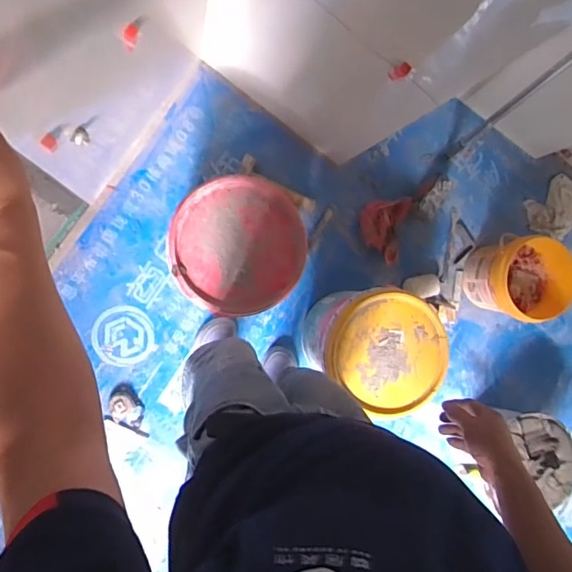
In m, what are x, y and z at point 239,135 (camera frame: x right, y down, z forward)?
(-0.129, -0.420, 1.400)

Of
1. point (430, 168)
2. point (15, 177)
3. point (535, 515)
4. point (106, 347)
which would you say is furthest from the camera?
point (430, 168)

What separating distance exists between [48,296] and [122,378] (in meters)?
0.944

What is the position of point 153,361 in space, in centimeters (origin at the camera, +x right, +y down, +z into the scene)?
(-36.3, 20.6, 137.4)

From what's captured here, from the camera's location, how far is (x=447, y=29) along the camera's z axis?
1.436 m

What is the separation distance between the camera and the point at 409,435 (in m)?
1.495

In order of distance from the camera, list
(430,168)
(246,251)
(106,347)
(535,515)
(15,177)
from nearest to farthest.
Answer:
(15,177)
(535,515)
(246,251)
(106,347)
(430,168)

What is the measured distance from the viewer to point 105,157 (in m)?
1.284

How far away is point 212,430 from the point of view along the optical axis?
2.010 feet

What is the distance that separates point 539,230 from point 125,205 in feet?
4.124

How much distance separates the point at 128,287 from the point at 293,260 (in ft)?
1.619

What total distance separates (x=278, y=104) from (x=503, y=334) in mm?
984

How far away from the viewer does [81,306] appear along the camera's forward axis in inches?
52.84

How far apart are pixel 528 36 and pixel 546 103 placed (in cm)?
21.8

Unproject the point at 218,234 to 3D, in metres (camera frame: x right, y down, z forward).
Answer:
(-0.149, -0.113, 1.108)

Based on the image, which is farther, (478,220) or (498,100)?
(478,220)

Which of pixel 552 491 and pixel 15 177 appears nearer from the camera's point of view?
pixel 15 177

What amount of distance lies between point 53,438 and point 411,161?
1336 millimetres

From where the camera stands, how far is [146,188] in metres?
1.375

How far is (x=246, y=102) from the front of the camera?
140.5 cm

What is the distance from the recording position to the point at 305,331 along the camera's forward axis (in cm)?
138.9

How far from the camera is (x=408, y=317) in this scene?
47.07 inches

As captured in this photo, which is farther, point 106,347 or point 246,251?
point 106,347
